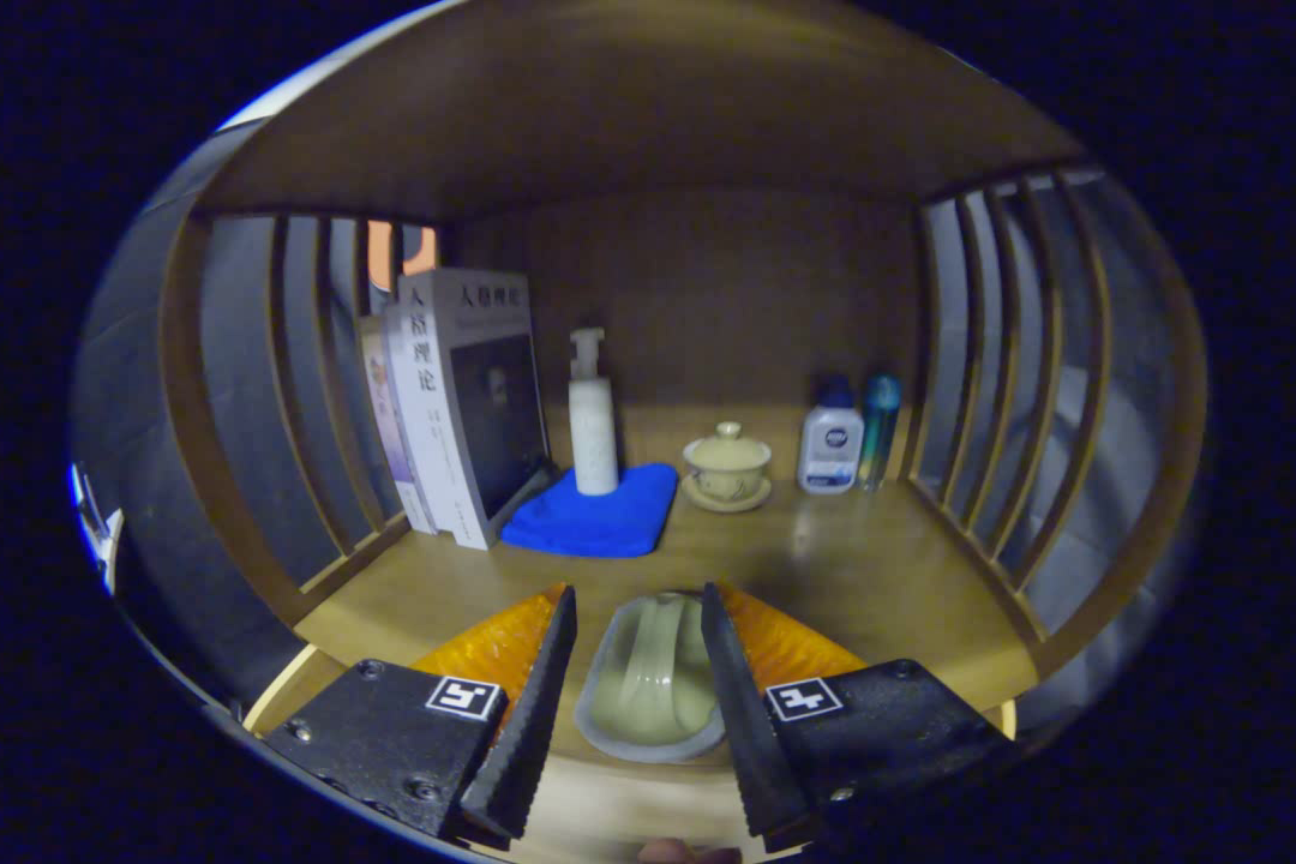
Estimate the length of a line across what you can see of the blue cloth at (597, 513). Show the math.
Physical size ≈ 14.6 cm
Edges: (509, 521), (668, 508)
Size in pixels = √((668 - 509)² + (521 - 508)²) = 160 px
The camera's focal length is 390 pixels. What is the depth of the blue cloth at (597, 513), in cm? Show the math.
Distance from the camera = focal length × physical size / size in pixels = 390 × 14.6 / 160 = 35.6 cm
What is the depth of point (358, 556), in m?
0.263
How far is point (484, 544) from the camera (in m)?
0.313
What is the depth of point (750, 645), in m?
0.097
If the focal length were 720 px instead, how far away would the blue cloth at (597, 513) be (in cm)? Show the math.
Distance from the camera = focal length × physical size / size in pixels = 720 × 14.6 / 160 = 65.7 cm
